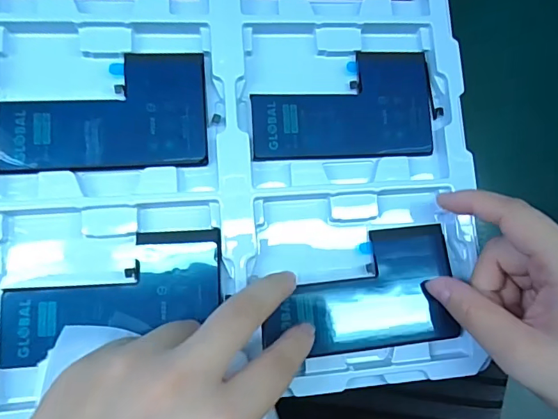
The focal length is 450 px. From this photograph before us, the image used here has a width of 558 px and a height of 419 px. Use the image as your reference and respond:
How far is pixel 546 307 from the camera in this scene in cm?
20.2

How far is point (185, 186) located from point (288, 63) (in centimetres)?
9.7

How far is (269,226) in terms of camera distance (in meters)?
0.260

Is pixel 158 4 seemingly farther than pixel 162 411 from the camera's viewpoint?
Yes

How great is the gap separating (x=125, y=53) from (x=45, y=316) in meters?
0.148

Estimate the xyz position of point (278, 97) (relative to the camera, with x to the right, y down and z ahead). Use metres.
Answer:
(0.000, -0.067, 0.268)

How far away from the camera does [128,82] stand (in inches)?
10.24

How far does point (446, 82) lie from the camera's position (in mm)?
270

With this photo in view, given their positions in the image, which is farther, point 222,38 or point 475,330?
point 222,38

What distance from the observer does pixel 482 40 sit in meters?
0.423

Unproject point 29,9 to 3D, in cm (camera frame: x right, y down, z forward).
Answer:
(-13.7, -11.0, 25.9)

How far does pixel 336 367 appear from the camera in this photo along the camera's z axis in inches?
9.72

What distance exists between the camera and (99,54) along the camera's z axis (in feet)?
0.864

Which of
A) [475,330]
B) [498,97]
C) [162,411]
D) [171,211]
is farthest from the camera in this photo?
[498,97]

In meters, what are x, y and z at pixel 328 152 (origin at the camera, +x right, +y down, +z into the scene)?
(0.029, -0.034, 0.264)

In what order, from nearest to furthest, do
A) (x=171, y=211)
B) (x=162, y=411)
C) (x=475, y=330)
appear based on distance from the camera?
(x=162, y=411) < (x=475, y=330) < (x=171, y=211)

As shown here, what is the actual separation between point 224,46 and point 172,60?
3.2 cm

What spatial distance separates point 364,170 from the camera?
265 mm

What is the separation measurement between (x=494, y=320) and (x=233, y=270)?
0.448 ft

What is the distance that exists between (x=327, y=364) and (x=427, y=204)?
111 mm

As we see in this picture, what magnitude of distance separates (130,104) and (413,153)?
0.544ft

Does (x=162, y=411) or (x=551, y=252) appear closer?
(x=162, y=411)

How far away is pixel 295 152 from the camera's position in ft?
0.862
